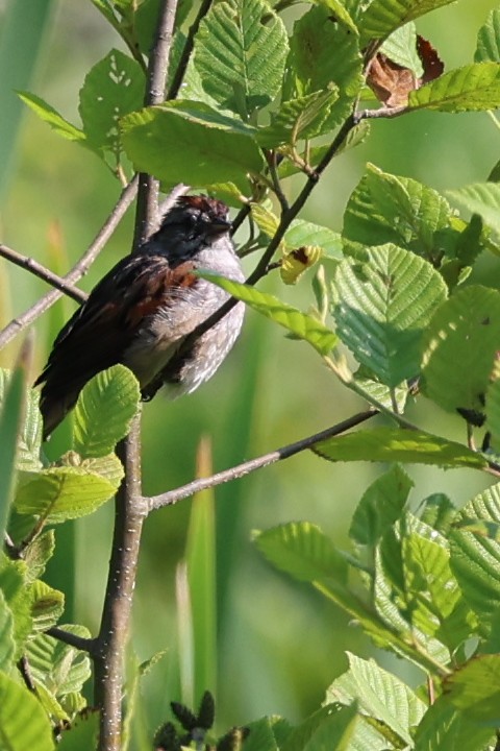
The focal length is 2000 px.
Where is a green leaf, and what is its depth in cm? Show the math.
Pixel: (202, 578)
Edge pixels: (198, 701), (202, 440)
Span in the image = sqrt((202 - 198)^2 + (701 - 440)^2) = 261 px
Actual span ≈ 12.4 cm
Depth = focal length * actual span / span in the image = 2000 * 12.4 / 261 = 95.0 cm
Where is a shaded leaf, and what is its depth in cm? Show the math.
Pixel: (398, 449)
Edge pixels: (317, 444), (483, 459)
Span in the image = sqrt((483 - 317)^2 + (459 - 444)^2) = 167 px
Actual span ≈ 5.7 cm
Depth = focal length * actual span / span in the image = 2000 * 5.7 / 167 = 68.3 cm
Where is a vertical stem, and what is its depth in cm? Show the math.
Pixel: (119, 594)
Edge pixels: (103, 750), (138, 415)
Span in the image = sqrt((138 - 103)^2 + (750 - 415)^2) = 337 px
Actual span ≈ 14.9 cm
Depth = focal length * actual span / span in the image = 2000 * 14.9 / 337 = 88.4 cm
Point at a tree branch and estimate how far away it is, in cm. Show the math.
Pixel: (255, 462)
Edge pixels: (149, 506), (376, 412)
Span in the image = sqrt((376 - 149)^2 + (506 - 412)^2) = 246 px
Actual span ≈ 11.2 cm
Depth = focal length * actual span / span in the image = 2000 * 11.2 / 246 = 91.1 cm
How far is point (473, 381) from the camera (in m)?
0.682
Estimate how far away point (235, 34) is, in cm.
79.6
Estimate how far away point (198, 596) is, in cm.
95.2
